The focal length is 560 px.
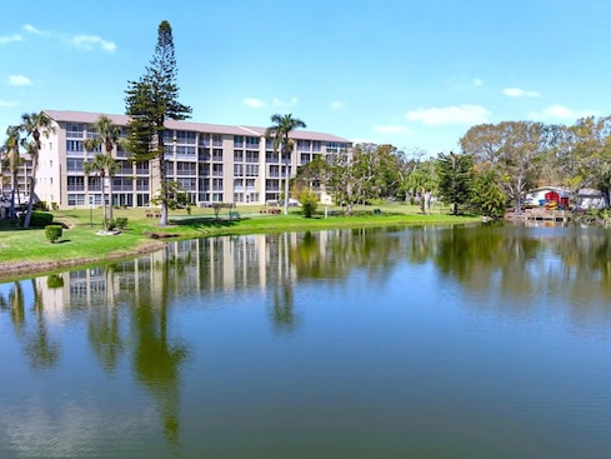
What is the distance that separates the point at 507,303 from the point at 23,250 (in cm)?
2994

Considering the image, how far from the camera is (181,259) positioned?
41948 mm

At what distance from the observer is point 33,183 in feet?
169

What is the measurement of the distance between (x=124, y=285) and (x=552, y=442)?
24180mm

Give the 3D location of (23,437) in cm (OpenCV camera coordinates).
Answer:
(-625, 459, 1239)

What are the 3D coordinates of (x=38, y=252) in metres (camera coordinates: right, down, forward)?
(-17.77, 1.50, 37.25)

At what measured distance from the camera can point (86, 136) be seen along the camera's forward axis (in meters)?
78.9

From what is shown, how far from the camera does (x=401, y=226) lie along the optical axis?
3004 inches

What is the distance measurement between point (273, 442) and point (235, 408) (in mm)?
2108

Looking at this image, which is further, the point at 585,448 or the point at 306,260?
the point at 306,260

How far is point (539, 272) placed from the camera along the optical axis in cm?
3600

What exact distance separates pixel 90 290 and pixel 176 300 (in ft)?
18.4

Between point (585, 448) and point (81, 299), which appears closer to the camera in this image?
point (585, 448)

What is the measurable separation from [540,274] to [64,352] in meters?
28.0

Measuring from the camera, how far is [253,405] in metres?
14.1

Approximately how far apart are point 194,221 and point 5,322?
134 ft

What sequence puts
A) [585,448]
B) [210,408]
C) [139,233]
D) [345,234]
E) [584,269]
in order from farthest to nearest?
[345,234], [139,233], [584,269], [210,408], [585,448]

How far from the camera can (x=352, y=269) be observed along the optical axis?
123ft

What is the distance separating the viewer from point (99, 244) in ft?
141

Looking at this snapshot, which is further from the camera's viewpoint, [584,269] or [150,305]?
[584,269]

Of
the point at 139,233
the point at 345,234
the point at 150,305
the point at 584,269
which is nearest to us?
the point at 150,305

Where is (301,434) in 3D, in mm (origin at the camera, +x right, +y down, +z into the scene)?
(-85, 4598, 12519)

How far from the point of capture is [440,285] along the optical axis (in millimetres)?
31117
